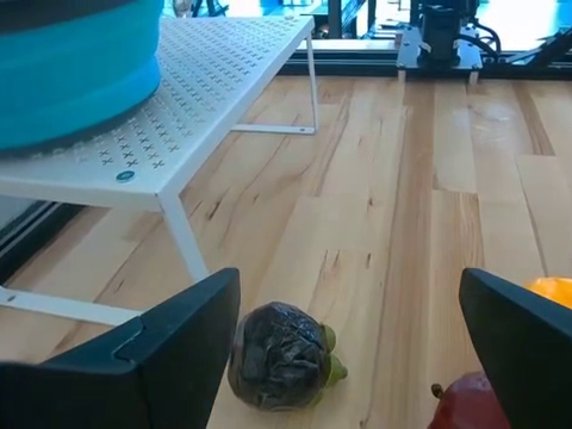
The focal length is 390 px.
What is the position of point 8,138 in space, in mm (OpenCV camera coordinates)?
(-142, -39, 212)

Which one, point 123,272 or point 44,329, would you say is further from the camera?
point 123,272

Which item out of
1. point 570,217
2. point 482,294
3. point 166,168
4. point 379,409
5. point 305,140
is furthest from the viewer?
point 305,140

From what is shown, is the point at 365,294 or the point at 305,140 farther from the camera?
the point at 305,140

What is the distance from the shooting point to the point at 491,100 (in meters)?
0.51

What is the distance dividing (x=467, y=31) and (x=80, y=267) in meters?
0.61

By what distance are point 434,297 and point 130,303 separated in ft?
0.79

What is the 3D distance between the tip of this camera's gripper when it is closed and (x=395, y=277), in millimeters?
210

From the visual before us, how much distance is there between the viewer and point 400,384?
9.39 inches

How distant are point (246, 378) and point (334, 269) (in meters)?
0.13

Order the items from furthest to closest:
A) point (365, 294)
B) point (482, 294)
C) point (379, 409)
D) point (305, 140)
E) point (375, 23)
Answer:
point (375, 23), point (305, 140), point (365, 294), point (379, 409), point (482, 294)

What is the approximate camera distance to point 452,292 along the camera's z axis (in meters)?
0.28

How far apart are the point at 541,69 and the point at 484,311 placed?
60.6 cm

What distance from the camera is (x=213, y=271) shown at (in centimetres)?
33.8

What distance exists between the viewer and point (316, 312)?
0.29 metres

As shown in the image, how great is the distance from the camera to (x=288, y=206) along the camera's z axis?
39.1cm

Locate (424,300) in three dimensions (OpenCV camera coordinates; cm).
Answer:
(10.5, 6.5, 28.3)

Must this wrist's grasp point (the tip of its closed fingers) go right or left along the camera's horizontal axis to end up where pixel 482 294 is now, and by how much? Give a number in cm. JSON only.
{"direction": "right", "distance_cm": 2.8}

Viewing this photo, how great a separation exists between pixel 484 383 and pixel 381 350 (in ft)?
0.28

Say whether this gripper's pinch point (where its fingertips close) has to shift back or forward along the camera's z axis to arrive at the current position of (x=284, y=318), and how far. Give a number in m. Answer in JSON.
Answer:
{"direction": "forward", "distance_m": 0.112}

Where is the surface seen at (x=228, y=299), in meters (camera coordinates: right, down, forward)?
(-0.014, 0.021, 0.095)

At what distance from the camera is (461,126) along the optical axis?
0.47m

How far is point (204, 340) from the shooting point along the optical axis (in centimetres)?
8.1

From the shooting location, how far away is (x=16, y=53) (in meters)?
0.18

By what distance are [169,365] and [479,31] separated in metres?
0.69

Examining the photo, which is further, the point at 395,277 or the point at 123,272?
the point at 123,272

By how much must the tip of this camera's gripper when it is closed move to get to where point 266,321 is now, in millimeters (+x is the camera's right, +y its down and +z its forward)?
(-31, 41, 113)
